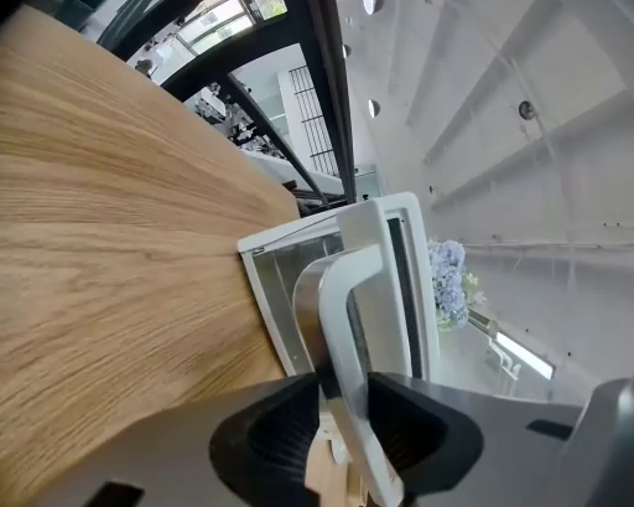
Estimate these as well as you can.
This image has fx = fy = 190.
how much farther is the spot at (x=243, y=119) compared to the spot at (x=466, y=311)
I need it in meters. -> 7.45 m
Tell me if the spot at (x=478, y=203) is beyond 8 m from the camera. -> Nope
Looking at this photo, is the spot at (x=478, y=130) or the spot at (x=500, y=336) farther from where the picture was taken? -> The spot at (x=478, y=130)
From where this photo was taken, how far away is the spot at (x=363, y=182), in meters? -> 6.58 m
How far away from the viewer does the spot at (x=477, y=148) sit, in meters? -> 2.72 m
